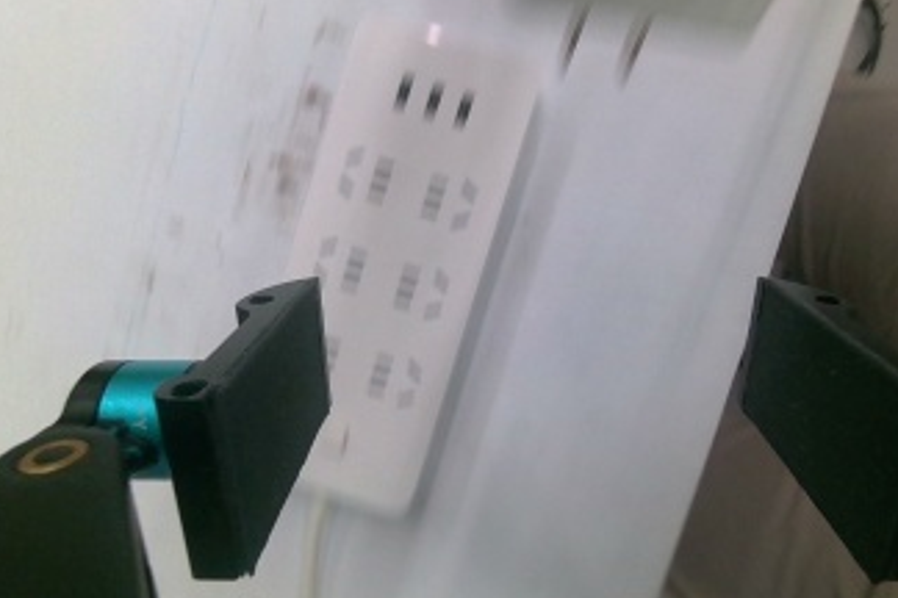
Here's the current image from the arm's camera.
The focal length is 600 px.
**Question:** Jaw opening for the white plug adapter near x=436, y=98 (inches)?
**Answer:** 3.3 inches

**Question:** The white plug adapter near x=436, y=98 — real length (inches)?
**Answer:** 8.1 inches

